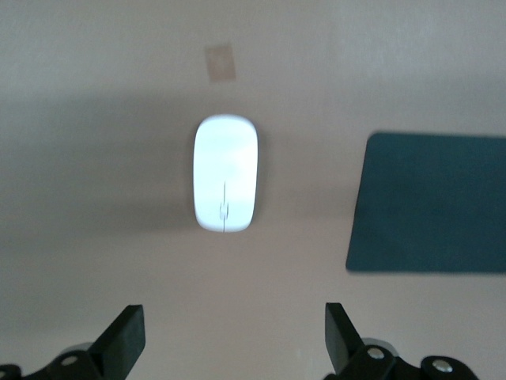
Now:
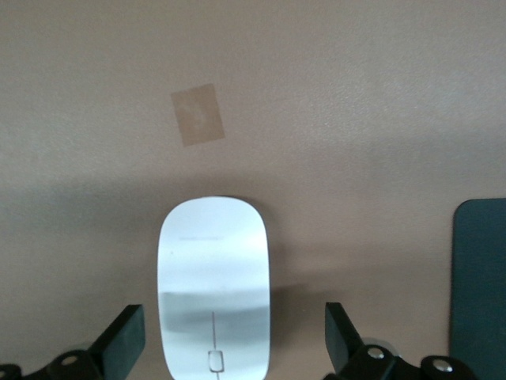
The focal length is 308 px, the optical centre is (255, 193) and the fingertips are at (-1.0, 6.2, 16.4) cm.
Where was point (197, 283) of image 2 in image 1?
[216, 166]
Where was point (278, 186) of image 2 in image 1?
[267, 113]
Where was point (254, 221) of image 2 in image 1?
[251, 134]
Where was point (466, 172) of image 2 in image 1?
[378, 114]
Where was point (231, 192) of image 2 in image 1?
[238, 114]
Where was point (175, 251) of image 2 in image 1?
[204, 147]
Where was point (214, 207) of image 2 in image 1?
[228, 123]
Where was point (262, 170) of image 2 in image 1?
[258, 102]
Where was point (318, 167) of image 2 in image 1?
[291, 103]
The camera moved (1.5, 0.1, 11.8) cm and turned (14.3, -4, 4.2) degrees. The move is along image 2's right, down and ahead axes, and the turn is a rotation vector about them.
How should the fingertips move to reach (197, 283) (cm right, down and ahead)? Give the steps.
Same point in image 1: (216, 166)
Lens distortion: small
Without the rotation = (216, 166) rotated by (-14.3, 4, -4.2) degrees = (238, 245)
Shift in x = 238 − 197 = 41 px
Pixels from centre = 238 − 255 = -17 px
Depth = (focal length × move right − pixels from centre × move ahead) / shift = (308 × 1.5 − (-17) × 11.8) / 41 = (462 − (-200.6)) / 41 = 662.6 / 41 = 16.2 cm
Right of the camera = (x − centre x) × depth / focal length = (197 − 255) × 16.2 / 308 = -3.1 cm
Down from the camera = (y − centre y) × depth / focal length = (283 − 193) × 16.2 / 308 = 4.7 cm
From the fingertips = (right, down, depth) − fingertips = (-3.1, 4.7, 16.2) − (-1.0, 6.2, 16.4) = (-2.1, -1.5, -0.2) cm
If I closed now, would that point be between the fingertips? maybe
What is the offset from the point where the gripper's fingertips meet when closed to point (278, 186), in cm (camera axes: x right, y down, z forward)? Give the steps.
Same point in image 1: (267, 113)
Lens distortion: small
Without the rotation = (267, 113) rotated by (-14.3, 4, -4.2) degrees = (285, 190)
Shift in x = 285 − 278 = 7 px, too small to triangulate
Estimated depth ≈ 17.0 cm
Right of the camera = (x − centre x) × depth / focal length = (278 − 255) × 17.0 / 308 = 1.3 cm
Down from the camera = (y − centre y) × depth / focal length = (186 − 193) × 17.0 / 308 = -0.4 cm
From the fingertips = (right, down, depth) − fingertips = (1.3, -0.4, 17.0) − (-1.0, 6.2, 16.4) = (2.3, -6.6, 0.6) cm
If I closed now, would that point be between the fingertips? no
